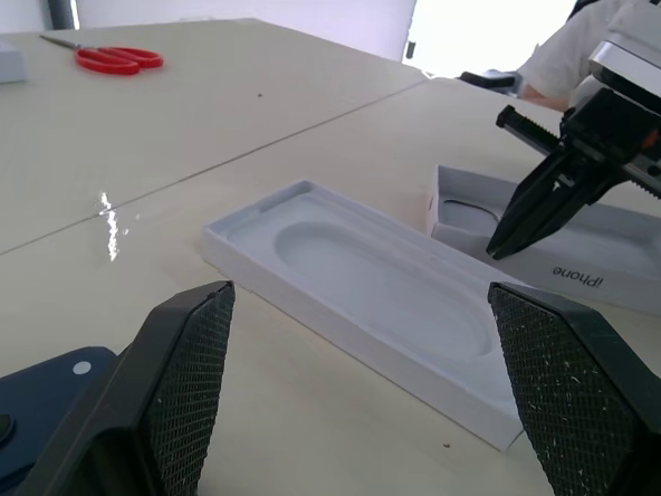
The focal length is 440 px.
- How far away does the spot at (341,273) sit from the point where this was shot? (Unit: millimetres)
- Approximately 243 millimetres.
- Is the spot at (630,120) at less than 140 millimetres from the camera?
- no
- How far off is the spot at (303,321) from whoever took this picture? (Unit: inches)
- It's roughly 8.2 inches from the lens.
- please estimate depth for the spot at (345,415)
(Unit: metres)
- Looks like 0.173 metres.
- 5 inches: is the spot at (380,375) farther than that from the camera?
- yes
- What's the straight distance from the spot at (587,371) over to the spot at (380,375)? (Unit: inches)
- Estimated: 5.2 inches.
